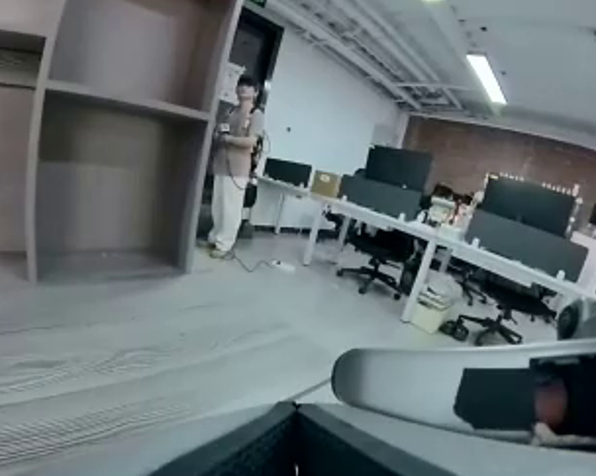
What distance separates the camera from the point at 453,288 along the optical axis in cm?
232.0

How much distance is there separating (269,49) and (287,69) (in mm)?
336

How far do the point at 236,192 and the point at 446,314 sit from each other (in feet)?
7.068

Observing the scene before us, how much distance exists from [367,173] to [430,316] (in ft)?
4.565

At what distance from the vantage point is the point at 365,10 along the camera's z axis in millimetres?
2631

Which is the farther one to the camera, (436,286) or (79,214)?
(436,286)

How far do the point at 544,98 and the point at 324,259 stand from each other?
3.836 meters

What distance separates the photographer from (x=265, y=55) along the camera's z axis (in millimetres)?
3385

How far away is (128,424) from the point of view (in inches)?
7.75

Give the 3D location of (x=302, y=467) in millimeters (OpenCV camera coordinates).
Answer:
(2, 83, 90)

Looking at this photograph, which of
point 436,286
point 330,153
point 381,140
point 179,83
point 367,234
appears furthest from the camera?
point 381,140

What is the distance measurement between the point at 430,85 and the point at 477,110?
1161 millimetres

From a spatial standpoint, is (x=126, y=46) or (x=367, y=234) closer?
(x=126, y=46)

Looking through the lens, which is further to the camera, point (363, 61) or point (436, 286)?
point (363, 61)

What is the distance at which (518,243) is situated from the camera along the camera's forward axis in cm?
173.7

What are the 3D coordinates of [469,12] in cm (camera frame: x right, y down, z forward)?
(166.0, -223.1, 228.5)

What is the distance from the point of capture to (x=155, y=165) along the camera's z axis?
53.4 cm

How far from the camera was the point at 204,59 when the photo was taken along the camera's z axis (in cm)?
48.3

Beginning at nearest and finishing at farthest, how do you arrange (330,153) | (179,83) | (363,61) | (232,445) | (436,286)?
(232,445) → (179,83) → (436,286) → (363,61) → (330,153)

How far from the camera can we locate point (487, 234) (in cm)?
188.8

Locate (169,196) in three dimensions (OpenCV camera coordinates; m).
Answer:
(-0.253, -0.083, 0.557)

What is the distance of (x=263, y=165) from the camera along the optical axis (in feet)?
11.930

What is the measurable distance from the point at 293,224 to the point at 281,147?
1.123 metres
